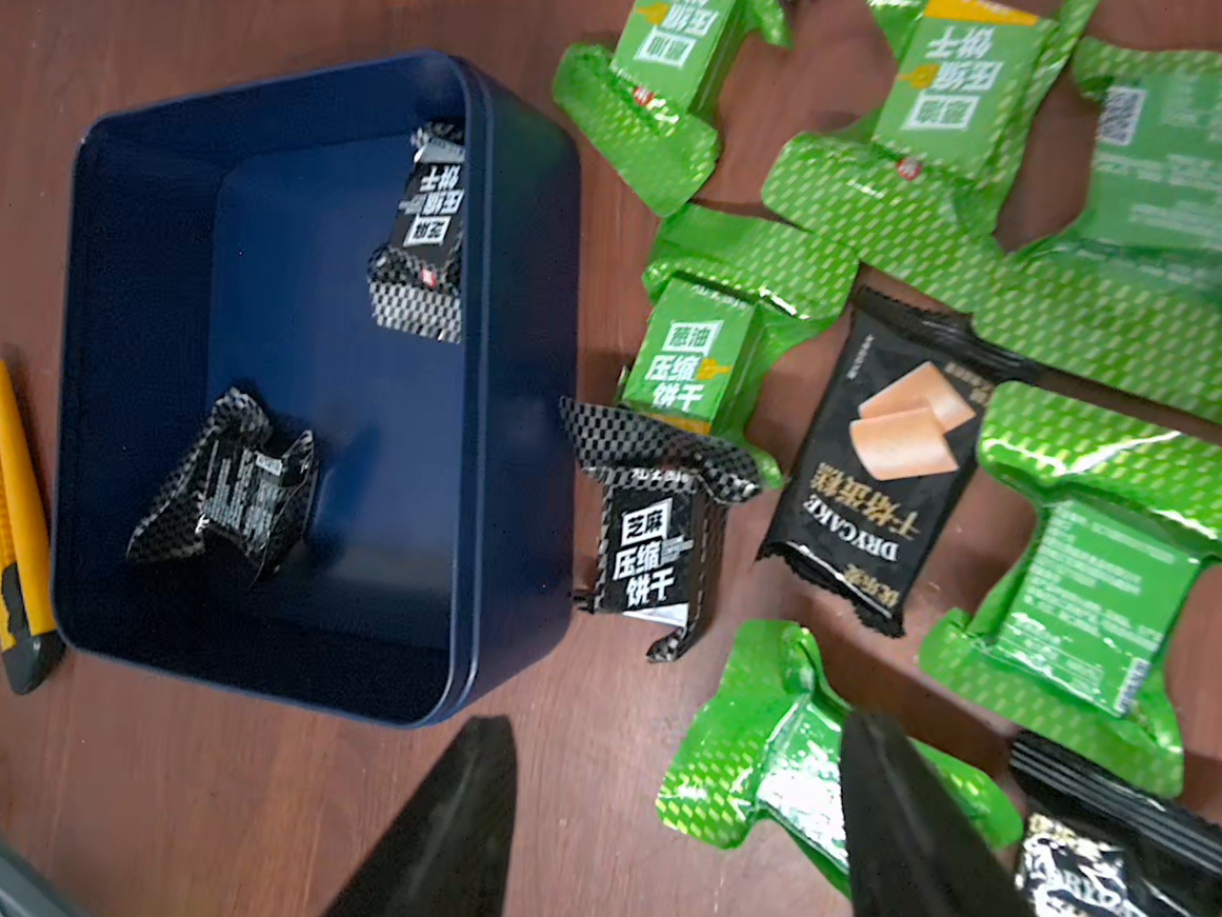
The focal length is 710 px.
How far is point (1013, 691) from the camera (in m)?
0.18
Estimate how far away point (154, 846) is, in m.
0.33
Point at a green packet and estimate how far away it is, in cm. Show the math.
Location: (1161, 506)
Endpoints: (1022, 727), (1165, 430)
Size in pixels = √((1165 − 1022)² + (727 − 430)²) = 330 px
Actual size ≈ 7.6 cm
Depth = focal length × actual size / size in pixels = 710 × 7.6 / 330 = 16.4 cm
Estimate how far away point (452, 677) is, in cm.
19.4
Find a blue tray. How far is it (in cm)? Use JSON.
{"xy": [235, 191], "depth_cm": 31.8}
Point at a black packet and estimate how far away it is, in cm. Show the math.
Location: (853, 533)
Endpoints: (816, 584), (957, 315)
Size in pixels = √((957 − 816)² + (584 − 315)²) = 304 px
Actual size ≈ 8.1 cm
Depth = focal length × actual size / size in pixels = 710 × 8.1 / 304 = 18.9 cm
